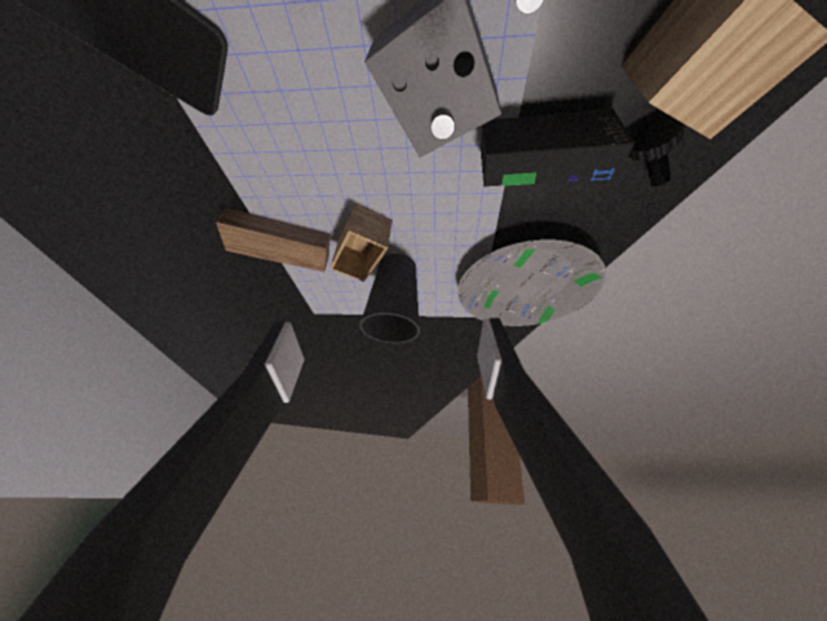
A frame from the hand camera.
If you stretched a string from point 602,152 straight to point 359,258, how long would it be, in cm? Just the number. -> 29
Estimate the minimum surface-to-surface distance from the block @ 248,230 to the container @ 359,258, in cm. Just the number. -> 1
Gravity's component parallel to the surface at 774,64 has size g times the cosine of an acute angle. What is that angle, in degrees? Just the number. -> 90
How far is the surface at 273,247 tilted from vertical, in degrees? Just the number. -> 90
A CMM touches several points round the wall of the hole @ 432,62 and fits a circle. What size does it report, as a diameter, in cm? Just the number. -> 1
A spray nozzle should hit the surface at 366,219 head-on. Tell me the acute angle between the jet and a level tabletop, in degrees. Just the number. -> 0
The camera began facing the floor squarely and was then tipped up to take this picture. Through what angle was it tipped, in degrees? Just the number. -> 57
